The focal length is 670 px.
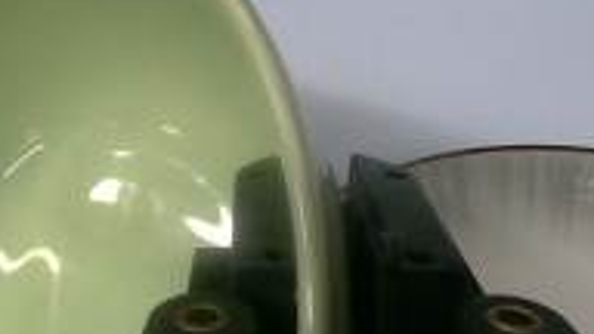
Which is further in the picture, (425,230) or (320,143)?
(320,143)

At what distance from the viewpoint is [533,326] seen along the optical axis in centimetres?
7.2

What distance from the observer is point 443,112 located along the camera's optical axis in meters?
0.208

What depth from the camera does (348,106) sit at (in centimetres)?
21.7

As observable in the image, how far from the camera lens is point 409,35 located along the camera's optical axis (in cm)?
22.6

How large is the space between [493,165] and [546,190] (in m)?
0.013

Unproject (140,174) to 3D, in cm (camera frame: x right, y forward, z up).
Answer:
(-3.9, 16.5, -0.2)

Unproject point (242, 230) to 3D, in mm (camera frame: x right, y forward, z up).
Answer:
(-7, 85, -8)

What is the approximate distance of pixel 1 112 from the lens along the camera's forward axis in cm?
17.0

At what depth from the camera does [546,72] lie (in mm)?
207

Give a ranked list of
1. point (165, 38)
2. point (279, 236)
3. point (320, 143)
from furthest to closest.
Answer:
point (320, 143), point (165, 38), point (279, 236)

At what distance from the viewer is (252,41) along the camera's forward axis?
3.33 inches

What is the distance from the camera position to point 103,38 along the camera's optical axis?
6.04 inches

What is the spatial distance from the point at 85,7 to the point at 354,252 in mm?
91

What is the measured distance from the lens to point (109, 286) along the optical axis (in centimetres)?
16.4

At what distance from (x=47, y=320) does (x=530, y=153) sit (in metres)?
0.126

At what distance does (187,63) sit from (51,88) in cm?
4.6

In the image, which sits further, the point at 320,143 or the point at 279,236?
the point at 320,143

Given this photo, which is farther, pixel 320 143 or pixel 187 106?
pixel 320 143

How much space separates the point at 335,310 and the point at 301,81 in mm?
153

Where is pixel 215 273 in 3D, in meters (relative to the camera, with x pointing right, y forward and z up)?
(-0.011, 0.086, -0.014)

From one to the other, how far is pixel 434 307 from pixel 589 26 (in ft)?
0.538

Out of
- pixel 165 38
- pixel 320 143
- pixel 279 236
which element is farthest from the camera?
pixel 320 143
